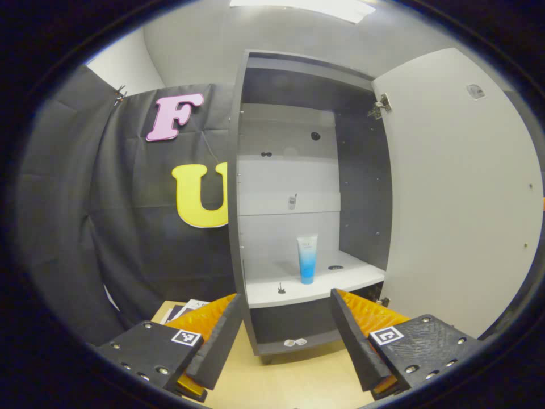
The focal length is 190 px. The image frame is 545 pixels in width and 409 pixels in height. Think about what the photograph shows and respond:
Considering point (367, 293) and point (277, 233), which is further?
point (277, 233)

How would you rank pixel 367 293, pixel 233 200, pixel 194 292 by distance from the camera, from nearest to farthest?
pixel 233 200 < pixel 367 293 < pixel 194 292

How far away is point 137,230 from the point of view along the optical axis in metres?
0.67

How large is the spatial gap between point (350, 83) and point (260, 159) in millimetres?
402

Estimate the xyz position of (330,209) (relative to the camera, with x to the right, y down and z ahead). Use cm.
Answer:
(21.1, 2.2, 63.3)

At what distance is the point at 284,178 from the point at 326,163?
0.18 meters

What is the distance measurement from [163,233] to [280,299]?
64.2cm

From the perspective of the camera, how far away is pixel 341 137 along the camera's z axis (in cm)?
60.6

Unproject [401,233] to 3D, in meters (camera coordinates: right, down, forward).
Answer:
(0.298, 0.077, 0.338)

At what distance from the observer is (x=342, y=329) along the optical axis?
0.09 metres

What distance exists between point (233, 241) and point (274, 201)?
33.8cm

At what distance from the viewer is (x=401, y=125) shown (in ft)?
1.01

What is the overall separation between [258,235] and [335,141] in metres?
0.50

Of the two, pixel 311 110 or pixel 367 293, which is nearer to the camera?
pixel 367 293

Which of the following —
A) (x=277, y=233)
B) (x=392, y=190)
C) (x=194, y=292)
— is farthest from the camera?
(x=194, y=292)

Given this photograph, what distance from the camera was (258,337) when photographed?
0.37 metres

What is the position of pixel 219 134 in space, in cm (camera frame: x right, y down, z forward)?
(-25.9, -38.4, 79.3)

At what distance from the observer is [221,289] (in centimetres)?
74.4

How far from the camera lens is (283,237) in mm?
605

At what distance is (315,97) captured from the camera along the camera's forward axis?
19.77 inches

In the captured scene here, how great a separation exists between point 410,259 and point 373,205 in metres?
0.21

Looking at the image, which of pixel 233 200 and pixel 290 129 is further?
pixel 290 129

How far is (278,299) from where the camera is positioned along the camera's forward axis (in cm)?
32.5
